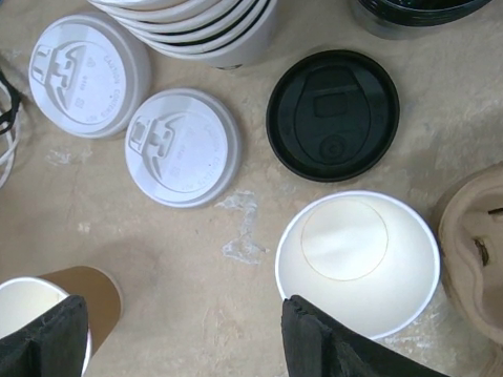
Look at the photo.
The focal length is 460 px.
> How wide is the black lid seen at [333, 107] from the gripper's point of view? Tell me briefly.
Around 9 centimetres, I'd say.
